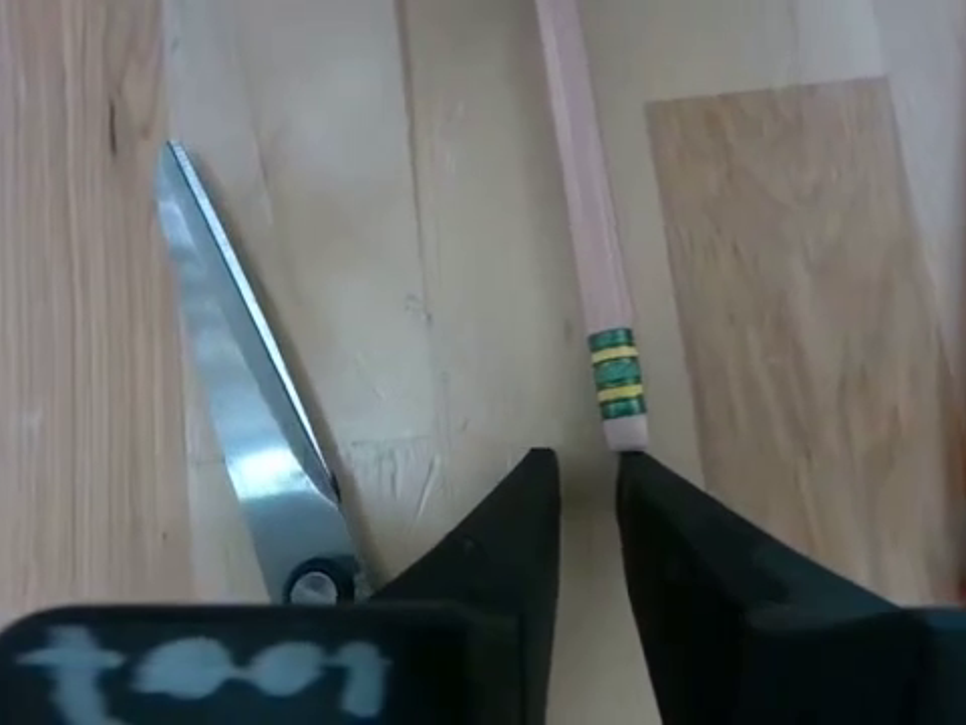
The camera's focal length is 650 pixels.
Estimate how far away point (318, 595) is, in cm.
9.9
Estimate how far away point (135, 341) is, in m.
0.11
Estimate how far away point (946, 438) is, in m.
0.11
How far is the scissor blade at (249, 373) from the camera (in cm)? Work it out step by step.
True span ≈ 1.3 cm
Endpoints: (204, 388), (283, 362)
Apparent span = √((283 − 204)² + (388 − 362)²) = 83 px
Depth = focal length × true span / apparent span = 650 × 1.3 / 83 = 10.2 cm
